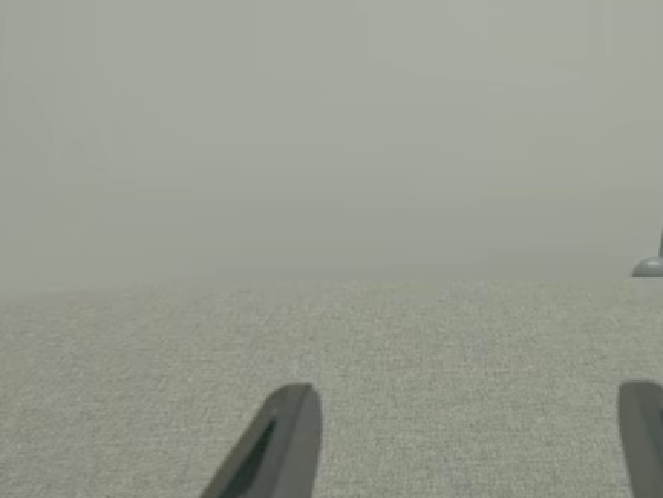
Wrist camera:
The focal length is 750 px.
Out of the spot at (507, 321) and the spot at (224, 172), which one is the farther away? spot at (224, 172)
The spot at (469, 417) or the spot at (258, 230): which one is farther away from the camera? spot at (258, 230)
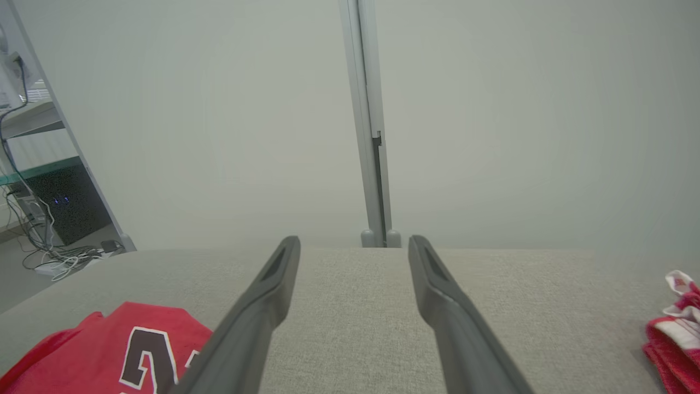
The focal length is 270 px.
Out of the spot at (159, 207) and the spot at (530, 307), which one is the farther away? spot at (159, 207)
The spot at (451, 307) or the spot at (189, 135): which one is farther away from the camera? spot at (189, 135)
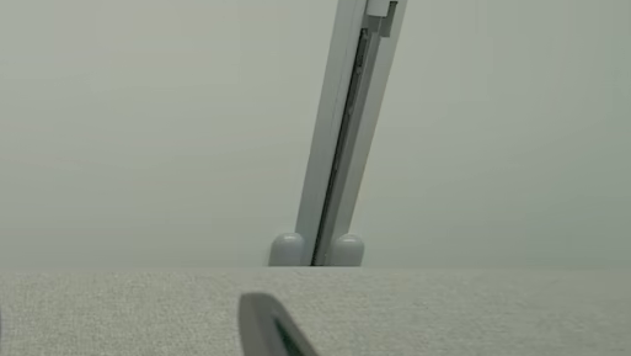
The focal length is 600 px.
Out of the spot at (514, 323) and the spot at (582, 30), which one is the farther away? spot at (582, 30)
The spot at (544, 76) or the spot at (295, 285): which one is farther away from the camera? spot at (544, 76)
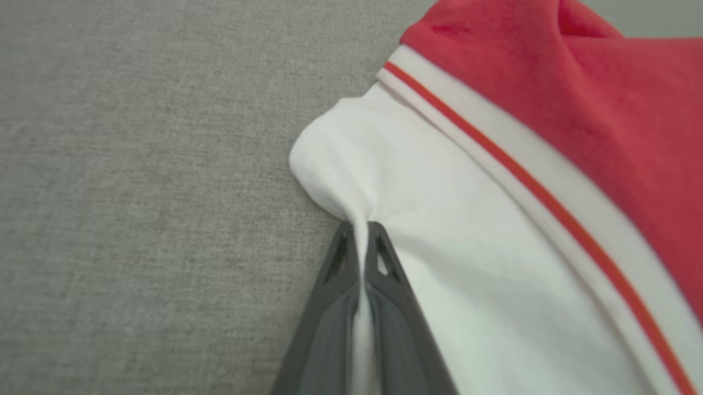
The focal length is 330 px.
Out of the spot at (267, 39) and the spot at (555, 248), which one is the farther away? spot at (267, 39)
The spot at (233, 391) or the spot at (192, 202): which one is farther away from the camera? spot at (192, 202)
